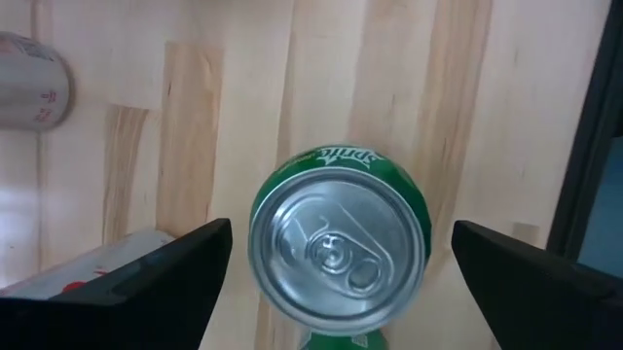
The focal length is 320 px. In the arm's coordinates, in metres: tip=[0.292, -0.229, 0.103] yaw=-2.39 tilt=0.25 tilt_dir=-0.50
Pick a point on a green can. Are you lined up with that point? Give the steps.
Green can: pixel (340, 238)
Going straight down, the gripper lands at: (343, 232)
Gap right in the image ≈ -0.001 m
Gap up in the image ≈ 0.002 m
Image right, in the arm's axes = (cos(yaw), sin(yaw)) = (cos(-2.39), sin(-2.39)) = (-0.731, -0.683)
Image up, in the arm's axes = (-sin(yaw), cos(yaw)) = (0.683, -0.731)
Move = gap right × image right + gap up × image up = -0.001 × (-0.731, -0.683) + 0.002 × (0.683, -0.731) = (0.002, -0.001) m
New position = tip + move = (0.292, -0.229) + (0.002, -0.001) = (0.294, -0.230) m
Length of the move = √(0.002² + (-0.001)²) = 0.002 m
Lined up (within 0.02 m)? 0.002 < 0.02, so yes
